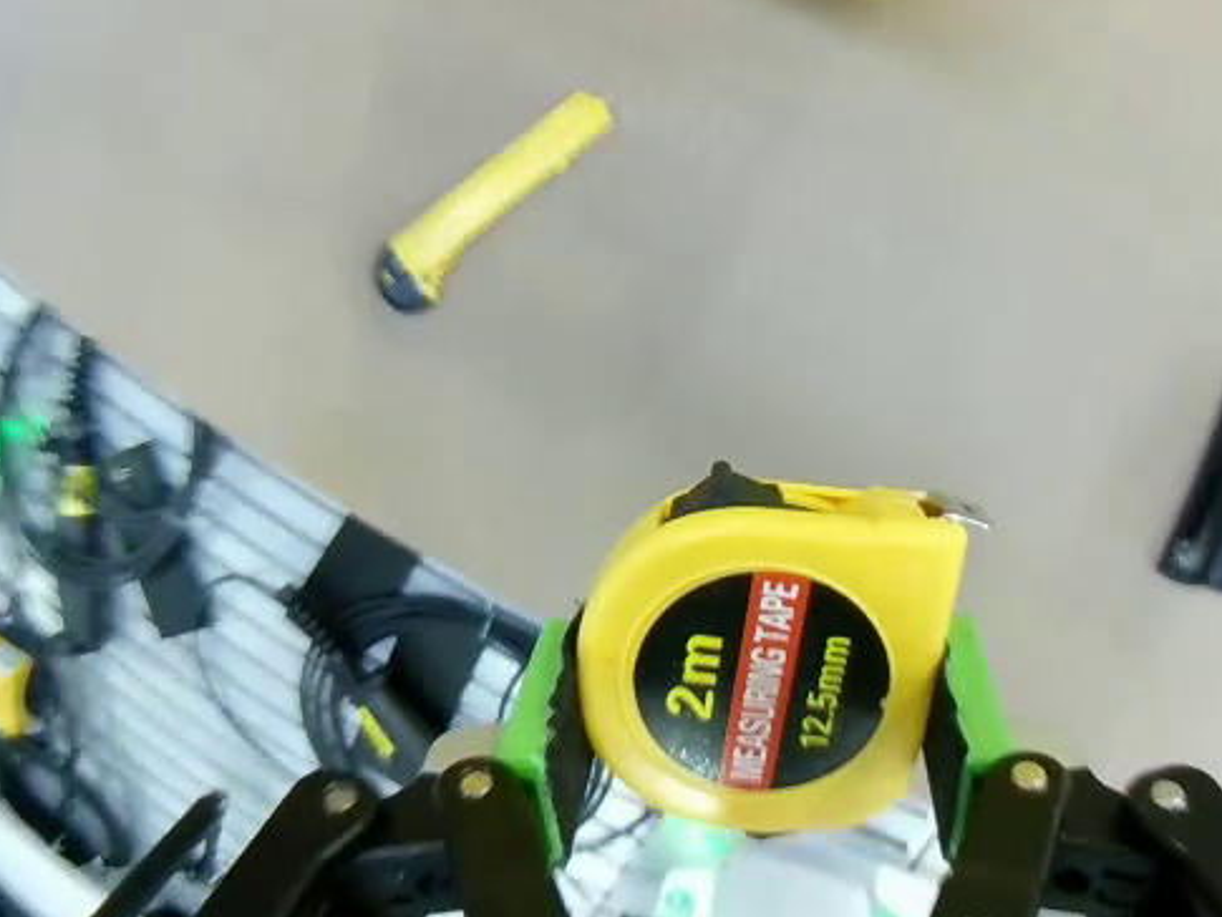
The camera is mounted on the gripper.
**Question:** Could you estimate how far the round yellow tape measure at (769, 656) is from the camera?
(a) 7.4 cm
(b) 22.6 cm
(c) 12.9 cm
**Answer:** (c) 12.9 cm

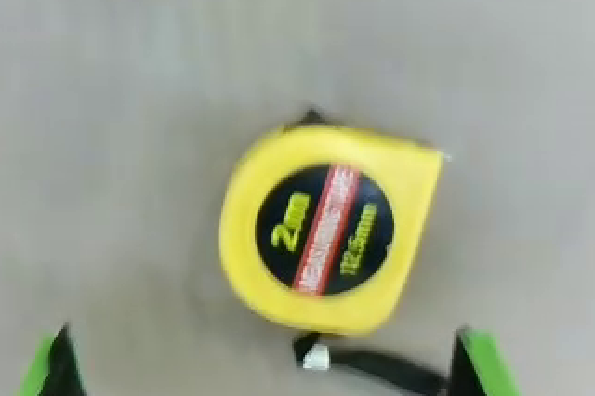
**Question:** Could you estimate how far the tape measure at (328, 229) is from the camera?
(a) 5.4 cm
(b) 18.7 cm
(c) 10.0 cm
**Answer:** (b) 18.7 cm

